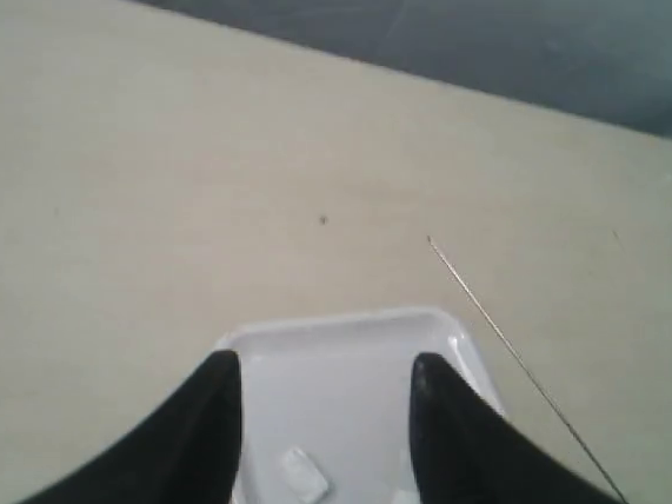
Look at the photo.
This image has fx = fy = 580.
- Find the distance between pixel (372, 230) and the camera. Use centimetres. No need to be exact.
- About 46 centimeters.
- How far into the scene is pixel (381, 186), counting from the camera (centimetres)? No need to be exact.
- About 50 centimeters.
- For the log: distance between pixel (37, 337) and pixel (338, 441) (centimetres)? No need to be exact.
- About 18 centimeters.
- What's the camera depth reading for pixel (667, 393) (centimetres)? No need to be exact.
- About 49 centimeters.
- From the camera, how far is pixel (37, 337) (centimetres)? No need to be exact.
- About 31 centimeters.
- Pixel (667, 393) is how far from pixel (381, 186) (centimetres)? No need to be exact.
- About 29 centimeters.
